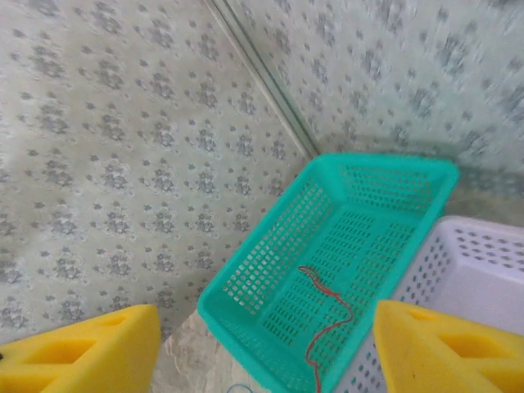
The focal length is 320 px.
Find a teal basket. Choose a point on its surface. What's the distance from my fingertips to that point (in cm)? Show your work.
Where the fingertips would meet: at (266, 317), depth ≈ 9.3 cm
Teal basket: at (355, 216), depth ≈ 57.8 cm
Forward = object depth - fingertip depth = 57.8 - 9.3 = 48.5 cm
Right of the fingertips ≈ 16.6 cm
Down from the fingertips ≈ 0.0 cm
Total distance = sqrt(forward^2 + right^2 + down^2) = sqrt(48.5^2 + 16.6^2 + 0.0^2) = 51.3 cm
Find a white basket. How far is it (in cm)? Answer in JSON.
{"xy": [464, 273], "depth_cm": 40.4}
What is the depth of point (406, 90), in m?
0.44
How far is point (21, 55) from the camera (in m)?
0.47
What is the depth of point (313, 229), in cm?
59.2
